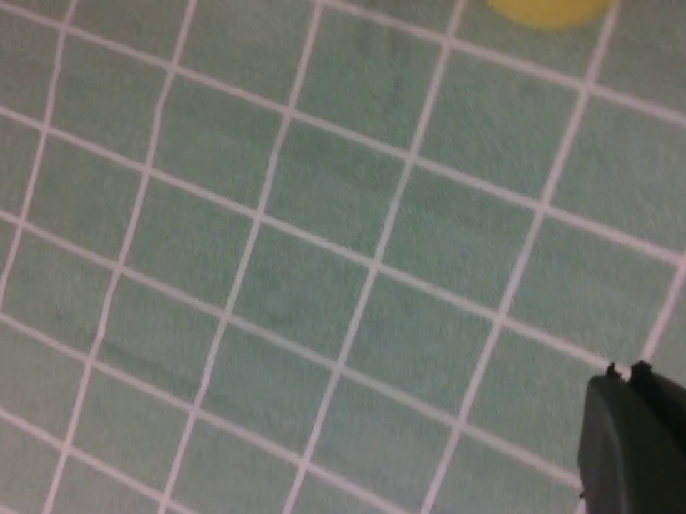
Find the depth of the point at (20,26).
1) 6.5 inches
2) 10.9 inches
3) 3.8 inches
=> 2
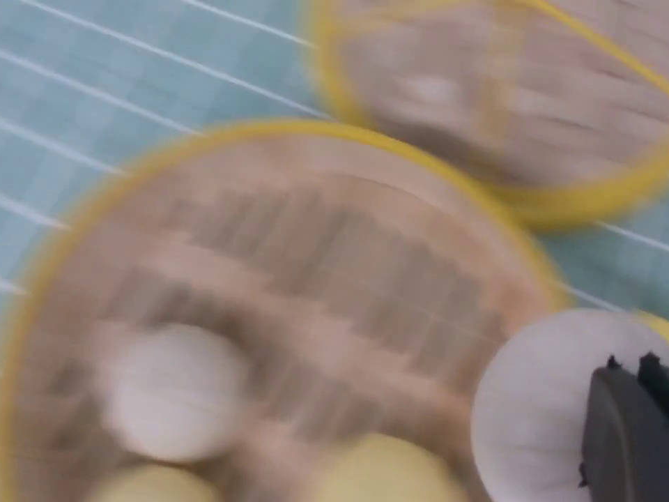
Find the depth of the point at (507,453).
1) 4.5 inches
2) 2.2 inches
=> 1
